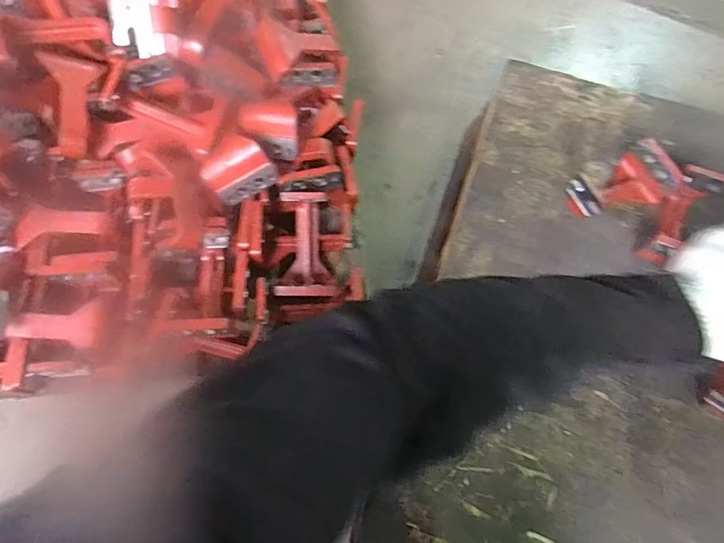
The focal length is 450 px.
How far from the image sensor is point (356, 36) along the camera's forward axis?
1.122 meters

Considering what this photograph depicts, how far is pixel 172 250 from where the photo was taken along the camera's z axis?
705 mm

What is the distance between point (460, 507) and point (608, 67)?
42.42 inches

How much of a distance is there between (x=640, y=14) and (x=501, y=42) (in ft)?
1.259

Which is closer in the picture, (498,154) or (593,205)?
(593,205)

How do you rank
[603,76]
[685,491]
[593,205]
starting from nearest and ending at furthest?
[685,491] < [593,205] < [603,76]

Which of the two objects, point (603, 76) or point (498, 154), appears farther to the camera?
point (603, 76)

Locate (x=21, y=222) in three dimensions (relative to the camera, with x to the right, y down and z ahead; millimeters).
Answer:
(-556, -79, 708)

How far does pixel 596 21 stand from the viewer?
1.232 m

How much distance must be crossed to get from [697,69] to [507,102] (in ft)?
2.032

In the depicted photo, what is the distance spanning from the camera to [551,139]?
3.026ft

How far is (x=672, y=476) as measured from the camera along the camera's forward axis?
0.702m

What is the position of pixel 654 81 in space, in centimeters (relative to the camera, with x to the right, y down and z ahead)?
(70.2, -45.8, 114.0)

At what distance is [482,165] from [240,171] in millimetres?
476

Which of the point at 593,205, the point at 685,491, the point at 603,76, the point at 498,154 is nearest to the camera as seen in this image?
the point at 685,491

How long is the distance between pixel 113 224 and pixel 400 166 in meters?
0.575

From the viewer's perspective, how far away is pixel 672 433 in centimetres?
72.3

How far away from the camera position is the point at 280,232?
0.770 m

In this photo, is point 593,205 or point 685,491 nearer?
point 685,491

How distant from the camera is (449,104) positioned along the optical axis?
1113 millimetres

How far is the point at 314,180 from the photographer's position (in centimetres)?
76.1

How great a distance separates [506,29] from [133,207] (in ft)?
3.422

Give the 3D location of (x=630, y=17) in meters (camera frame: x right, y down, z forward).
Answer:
(0.701, -0.668, 1.238)
